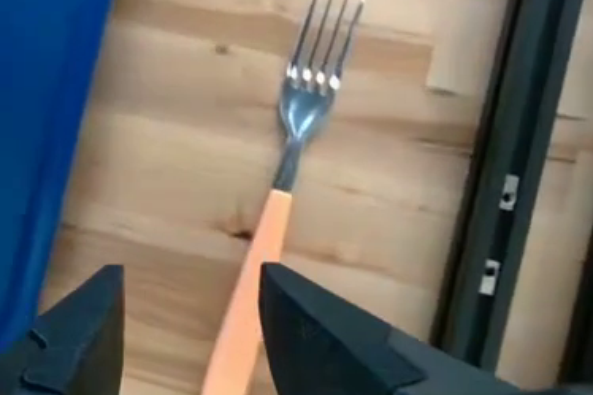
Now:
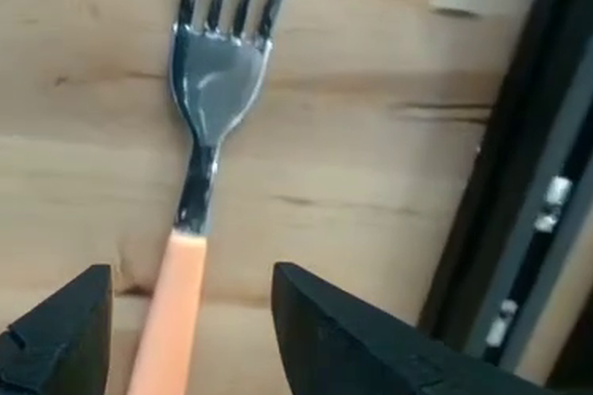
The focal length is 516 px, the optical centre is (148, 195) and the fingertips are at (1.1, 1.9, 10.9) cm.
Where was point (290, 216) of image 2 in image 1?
[345, 199]
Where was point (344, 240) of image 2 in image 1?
[380, 219]
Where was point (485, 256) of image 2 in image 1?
[473, 234]
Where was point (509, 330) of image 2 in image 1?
[497, 284]
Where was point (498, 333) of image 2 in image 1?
[489, 285]
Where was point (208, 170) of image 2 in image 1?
[296, 158]
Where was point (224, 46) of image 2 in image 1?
[310, 86]
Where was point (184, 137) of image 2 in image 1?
[284, 139]
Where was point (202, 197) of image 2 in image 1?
[292, 165]
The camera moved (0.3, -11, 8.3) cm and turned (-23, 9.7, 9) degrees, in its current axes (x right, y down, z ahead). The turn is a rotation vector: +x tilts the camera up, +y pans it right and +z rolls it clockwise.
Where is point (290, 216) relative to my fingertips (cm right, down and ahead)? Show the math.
Same point in image 1: (345, 199)
Lens distortion: small
Without the rotation = (345, 199) rotated by (23, -9.7, -9) degrees = (244, -40)
Shift in y = -40 − 216 = -256 px
Pixels from centre = -40 − 195 = -235 px
Depth = (focal length × move down − pixels from centre × move ahead) ÷ shift = (516 × (-11) − (-235) × 8.3) ÷ (-256) = (-5676 − (-1950.5)) ÷ (-256) = -3725.5 ÷ (-256) = 14.6 cm
Right of the camera = (x − centre x) × depth ÷ focal length = (290 − 148) × 14.6 ÷ 516 = 4.0 cm
Down from the camera = (y − centre y) × depth ÷ focal length = (216 − 195) × 14.6 ÷ 516 = 0.6 cm
From the fingertips = (right, down, depth) − fingertips = (4.0, 0.6, 14.6) − (1.1, 1.9, 10.9) = (2.9, -1.3, 3.7) cm
Between the fingers? no
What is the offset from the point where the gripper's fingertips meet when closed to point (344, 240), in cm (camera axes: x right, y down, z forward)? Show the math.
Same point in image 1: (380, 219)
Lens distortion: small
Without the rotation = (380, 219) rotated by (23, -9.7, -9) degrees = (278, -22)
Shift in y = -22 − 240 = -262 px
Pixels from centre = -22 − 195 = -217 px
Depth = (focal length × move down − pixels from centre × move ahead) ÷ shift = (516 × (-11) − (-217) × 8.3) ÷ (-262) = (-5676 − (-1801.1)) ÷ (-262) = -3874.9 ÷ (-262) = 14.8 cm
Right of the camera = (x − centre x) × depth ÷ focal length = (344 − 148) × 14.8 ÷ 516 = 5.6 cm
Down from the camera = (y − centre y) × depth ÷ focal length = (240 − 195) × 14.8 ÷ 516 = 1.3 cm
From the fingertips = (right, down, depth) − fingertips = (5.6, 1.3, 14.8) − (1.1, 1.9, 10.9) = (4.5, -0.6, 3.9) cm
Between the fingers? no
